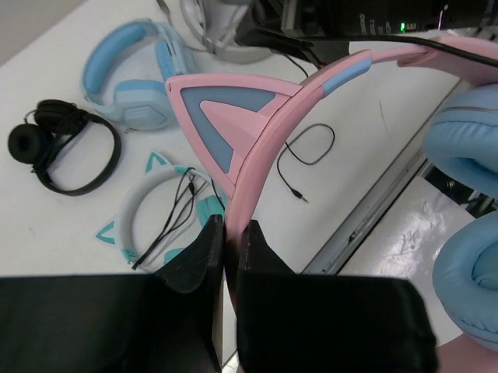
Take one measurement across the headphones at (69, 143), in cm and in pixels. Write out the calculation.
True size ≈ 14.1 cm
Endpoints: (38, 178), (95, 115)
Size in pixels = √((95 − 38)² + (178 − 115)²) = 85 px
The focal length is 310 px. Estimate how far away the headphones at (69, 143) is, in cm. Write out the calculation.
Depth = focal length × true size ÷ size in pixels = 310 × 14.1 ÷ 85 = 51.4 cm
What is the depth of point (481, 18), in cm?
14.7
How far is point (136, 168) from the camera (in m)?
0.530
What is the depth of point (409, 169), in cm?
51.6
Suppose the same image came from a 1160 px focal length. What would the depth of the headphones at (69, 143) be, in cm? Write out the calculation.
Depth = focal length × true size ÷ size in pixels = 1160 × 14.1 ÷ 85 = 192.4 cm
